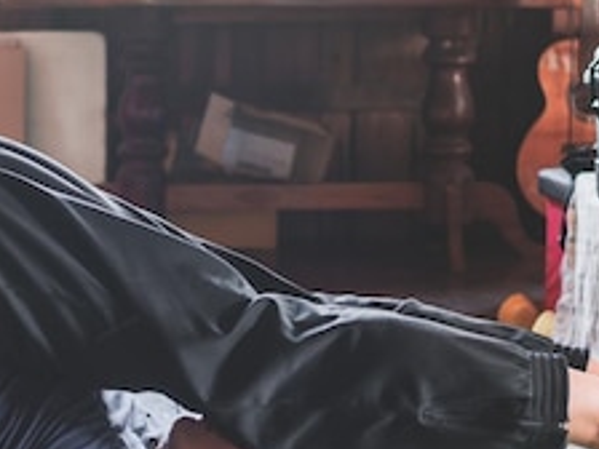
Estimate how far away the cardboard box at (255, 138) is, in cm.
546.9
